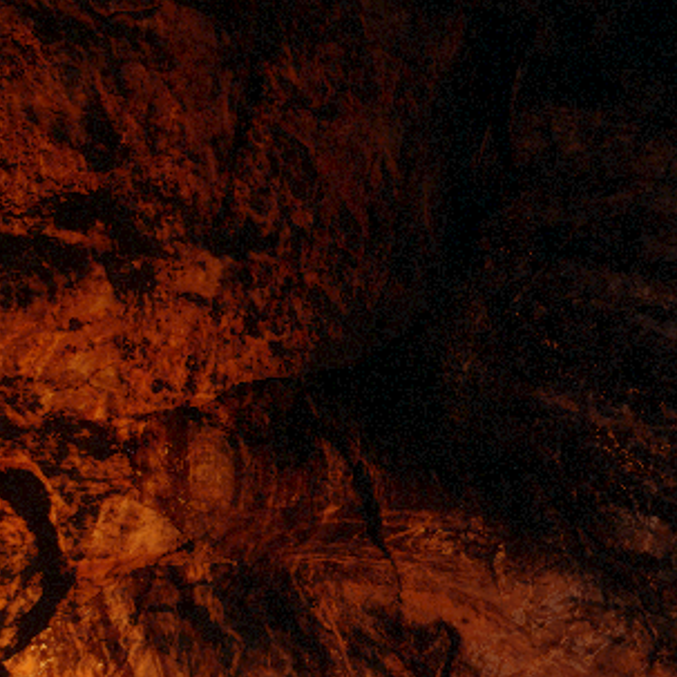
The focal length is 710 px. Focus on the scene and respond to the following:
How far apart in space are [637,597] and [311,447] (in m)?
1.68

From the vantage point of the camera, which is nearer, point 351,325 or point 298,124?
point 298,124

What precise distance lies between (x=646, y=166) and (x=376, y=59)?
4.62 feet

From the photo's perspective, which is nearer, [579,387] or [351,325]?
[351,325]

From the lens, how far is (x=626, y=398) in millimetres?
3389

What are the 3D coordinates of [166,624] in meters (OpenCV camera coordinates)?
(-0.72, 1.23, 3.04)

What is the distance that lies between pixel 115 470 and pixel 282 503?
0.72 metres

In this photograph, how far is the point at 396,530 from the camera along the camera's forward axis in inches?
127

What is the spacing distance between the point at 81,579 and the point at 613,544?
2322mm

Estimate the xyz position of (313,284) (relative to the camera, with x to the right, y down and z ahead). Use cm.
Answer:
(-8, -19, 282)

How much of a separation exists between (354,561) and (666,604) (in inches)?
59.1

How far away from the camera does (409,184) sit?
3.04 meters

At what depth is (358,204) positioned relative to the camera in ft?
9.43

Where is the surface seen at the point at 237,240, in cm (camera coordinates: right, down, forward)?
(-32, -32, 256)

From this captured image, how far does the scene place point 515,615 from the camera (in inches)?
127

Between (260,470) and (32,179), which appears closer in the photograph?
(32,179)

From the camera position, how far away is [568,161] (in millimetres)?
3411

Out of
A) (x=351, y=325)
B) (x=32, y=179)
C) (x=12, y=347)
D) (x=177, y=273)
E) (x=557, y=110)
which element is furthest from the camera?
(x=557, y=110)

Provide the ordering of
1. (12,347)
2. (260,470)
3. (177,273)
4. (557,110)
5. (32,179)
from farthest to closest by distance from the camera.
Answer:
(557,110)
(260,470)
(177,273)
(12,347)
(32,179)

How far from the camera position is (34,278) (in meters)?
2.12

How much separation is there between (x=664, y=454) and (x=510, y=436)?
29.6 inches

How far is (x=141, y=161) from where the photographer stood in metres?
2.19

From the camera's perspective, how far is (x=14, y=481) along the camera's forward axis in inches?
93.0
